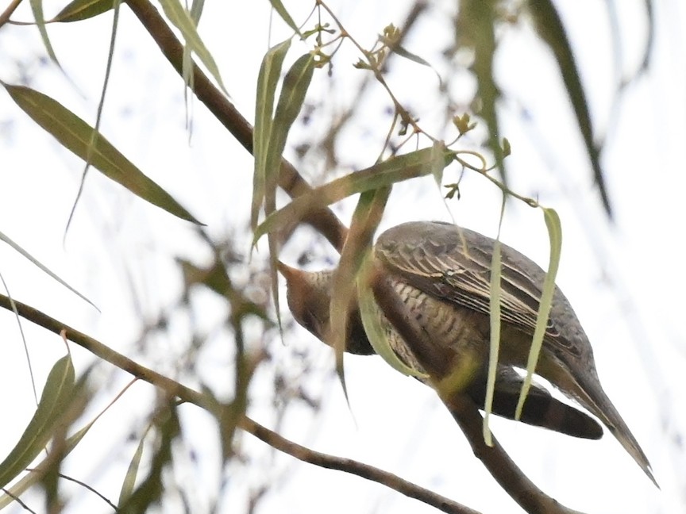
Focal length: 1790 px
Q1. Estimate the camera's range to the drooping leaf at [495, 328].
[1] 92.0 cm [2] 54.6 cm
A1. 1

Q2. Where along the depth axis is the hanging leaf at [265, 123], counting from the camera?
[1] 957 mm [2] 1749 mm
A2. 1

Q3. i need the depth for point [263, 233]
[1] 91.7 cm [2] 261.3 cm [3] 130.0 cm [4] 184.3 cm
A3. 1

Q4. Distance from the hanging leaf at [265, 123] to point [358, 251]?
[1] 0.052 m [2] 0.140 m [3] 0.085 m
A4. 3

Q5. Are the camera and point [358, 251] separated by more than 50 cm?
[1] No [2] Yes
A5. 2

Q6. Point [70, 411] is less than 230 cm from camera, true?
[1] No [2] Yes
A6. 2

